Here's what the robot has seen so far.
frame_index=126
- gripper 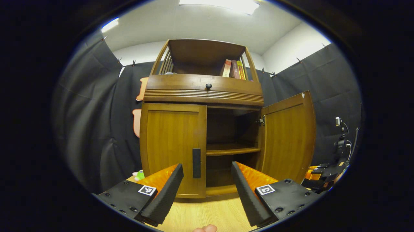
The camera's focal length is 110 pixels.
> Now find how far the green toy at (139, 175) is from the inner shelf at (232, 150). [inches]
26.1 inches
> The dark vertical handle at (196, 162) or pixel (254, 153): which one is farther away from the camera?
pixel (254, 153)
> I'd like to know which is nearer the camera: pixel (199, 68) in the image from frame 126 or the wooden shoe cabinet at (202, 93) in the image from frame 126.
the wooden shoe cabinet at (202, 93) in the image from frame 126
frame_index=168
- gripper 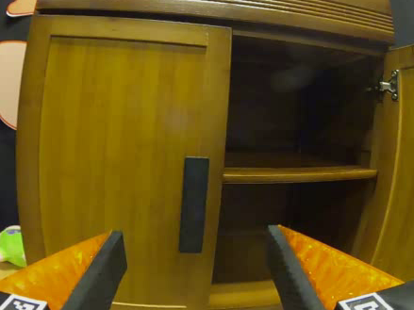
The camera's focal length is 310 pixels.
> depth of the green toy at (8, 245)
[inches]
22.8 inches
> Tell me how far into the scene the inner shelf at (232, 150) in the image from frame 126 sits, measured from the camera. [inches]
18.3 inches
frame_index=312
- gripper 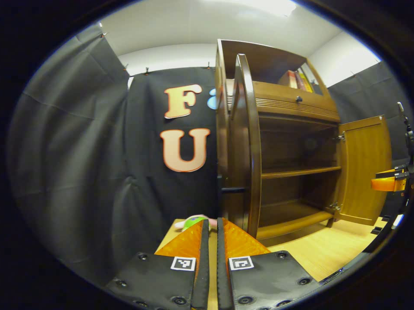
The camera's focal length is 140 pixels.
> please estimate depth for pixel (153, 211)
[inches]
34.2 inches
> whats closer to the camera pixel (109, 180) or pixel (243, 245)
pixel (243, 245)
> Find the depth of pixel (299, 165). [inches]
30.1 inches
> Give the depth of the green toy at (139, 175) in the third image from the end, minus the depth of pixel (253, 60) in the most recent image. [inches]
-6.2 inches
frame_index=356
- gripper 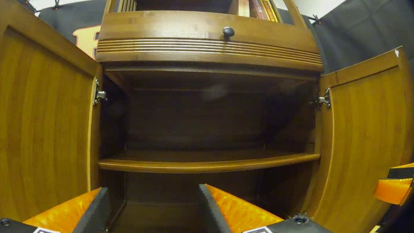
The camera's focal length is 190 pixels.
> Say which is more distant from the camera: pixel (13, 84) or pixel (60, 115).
pixel (60, 115)
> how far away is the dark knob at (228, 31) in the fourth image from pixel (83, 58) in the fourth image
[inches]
11.8 inches
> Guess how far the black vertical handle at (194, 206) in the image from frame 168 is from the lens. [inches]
14.6 inches
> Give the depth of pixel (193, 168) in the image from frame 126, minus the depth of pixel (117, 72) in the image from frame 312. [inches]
-13.5 inches
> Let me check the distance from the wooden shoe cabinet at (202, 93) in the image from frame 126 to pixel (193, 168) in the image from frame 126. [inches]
13.5 inches
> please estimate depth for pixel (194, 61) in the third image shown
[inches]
39.6 inches
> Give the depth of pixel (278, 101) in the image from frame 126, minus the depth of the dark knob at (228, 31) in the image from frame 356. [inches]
27.5 inches
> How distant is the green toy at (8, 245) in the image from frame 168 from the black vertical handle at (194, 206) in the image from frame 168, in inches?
20.7 inches
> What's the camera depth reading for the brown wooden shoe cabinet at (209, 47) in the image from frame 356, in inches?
14.8 inches
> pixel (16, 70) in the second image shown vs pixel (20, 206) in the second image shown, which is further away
pixel (16, 70) in the second image shown
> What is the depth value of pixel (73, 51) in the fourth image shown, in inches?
8.5 inches
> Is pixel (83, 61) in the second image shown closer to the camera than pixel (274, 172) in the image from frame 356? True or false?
true
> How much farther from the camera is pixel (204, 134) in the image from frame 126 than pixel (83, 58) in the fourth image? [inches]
6.0 inches
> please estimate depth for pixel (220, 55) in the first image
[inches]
28.0 inches
